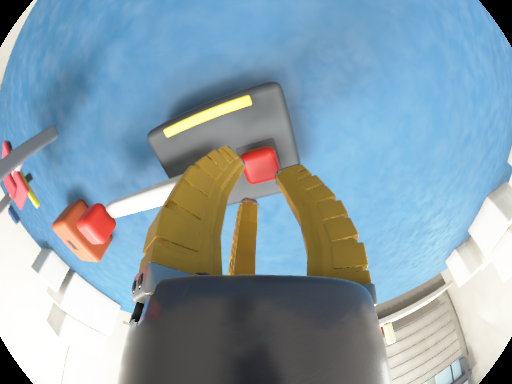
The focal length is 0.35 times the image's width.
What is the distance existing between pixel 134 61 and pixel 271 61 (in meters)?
0.176

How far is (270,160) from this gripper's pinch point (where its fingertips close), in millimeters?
31

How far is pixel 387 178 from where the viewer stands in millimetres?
248

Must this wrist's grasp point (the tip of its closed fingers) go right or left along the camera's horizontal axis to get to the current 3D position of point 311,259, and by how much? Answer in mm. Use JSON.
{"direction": "right", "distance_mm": 23}

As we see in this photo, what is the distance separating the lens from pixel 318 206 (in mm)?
87

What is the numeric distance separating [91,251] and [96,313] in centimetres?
108.9

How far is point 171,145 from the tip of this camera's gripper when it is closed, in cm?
10.1

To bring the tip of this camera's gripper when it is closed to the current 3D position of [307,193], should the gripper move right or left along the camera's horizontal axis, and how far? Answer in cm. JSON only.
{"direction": "right", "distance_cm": 3.0}

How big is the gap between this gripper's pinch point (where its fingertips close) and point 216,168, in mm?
51

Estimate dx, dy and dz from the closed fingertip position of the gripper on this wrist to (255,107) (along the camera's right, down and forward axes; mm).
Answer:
(0, -69, 9)

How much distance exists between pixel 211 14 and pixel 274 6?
71 mm

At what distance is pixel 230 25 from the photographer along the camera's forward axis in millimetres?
134

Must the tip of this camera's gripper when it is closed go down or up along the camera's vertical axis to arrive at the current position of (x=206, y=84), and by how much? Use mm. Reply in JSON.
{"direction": "up", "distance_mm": 120}

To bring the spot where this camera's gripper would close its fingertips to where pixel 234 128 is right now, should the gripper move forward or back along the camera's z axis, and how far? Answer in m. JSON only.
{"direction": "forward", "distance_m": 0.020}

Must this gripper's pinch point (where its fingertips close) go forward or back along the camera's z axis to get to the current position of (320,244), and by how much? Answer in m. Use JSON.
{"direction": "back", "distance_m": 0.065}

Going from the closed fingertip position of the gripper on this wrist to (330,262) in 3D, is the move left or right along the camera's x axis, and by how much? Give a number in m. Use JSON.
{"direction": "right", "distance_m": 0.029}

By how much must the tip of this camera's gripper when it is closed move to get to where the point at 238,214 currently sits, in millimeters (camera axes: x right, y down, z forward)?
(-14, 23, 4)

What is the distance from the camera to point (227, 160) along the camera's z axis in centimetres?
10.5

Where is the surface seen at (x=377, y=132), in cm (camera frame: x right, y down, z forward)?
(17.5, -8.6, 20.4)

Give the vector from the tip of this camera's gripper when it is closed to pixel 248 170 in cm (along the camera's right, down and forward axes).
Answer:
(-0.7, -1.4, 2.4)
